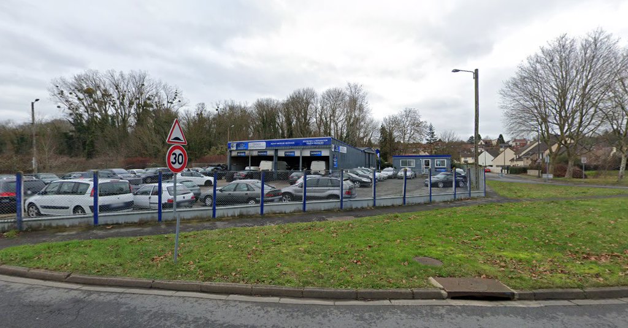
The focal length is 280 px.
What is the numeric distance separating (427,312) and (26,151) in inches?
2227

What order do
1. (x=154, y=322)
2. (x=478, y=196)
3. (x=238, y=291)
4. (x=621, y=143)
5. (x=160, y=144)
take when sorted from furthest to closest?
(x=160, y=144) → (x=621, y=143) → (x=478, y=196) → (x=238, y=291) → (x=154, y=322)

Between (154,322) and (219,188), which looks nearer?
(154,322)

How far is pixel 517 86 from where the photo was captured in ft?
126

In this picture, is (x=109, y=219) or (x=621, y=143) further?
(x=621, y=143)

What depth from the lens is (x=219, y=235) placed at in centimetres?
769

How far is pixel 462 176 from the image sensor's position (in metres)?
18.1

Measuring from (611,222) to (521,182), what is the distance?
27816 millimetres

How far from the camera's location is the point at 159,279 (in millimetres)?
4953

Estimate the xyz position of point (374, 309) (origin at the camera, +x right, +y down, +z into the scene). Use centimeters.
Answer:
(87, 210, 409)

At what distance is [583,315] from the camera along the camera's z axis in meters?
3.98

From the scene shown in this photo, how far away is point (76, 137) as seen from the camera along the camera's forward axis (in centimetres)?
5203

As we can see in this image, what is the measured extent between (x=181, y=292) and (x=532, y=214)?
1173 cm

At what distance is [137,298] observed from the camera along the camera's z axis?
448 centimetres

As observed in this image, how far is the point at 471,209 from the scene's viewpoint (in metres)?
11.8

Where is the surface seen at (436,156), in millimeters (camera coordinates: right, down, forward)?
(18372, -1105, 42531)

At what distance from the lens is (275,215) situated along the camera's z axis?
37.2ft

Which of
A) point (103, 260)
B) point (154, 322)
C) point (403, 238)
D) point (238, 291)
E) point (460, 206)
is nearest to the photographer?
point (154, 322)

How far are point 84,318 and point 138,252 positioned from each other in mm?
2440

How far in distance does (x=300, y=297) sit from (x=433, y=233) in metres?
4.77

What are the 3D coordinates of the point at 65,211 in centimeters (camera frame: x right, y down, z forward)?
(-820, 158, 936)

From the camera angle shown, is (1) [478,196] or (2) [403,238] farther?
(1) [478,196]

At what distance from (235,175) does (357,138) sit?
184 feet
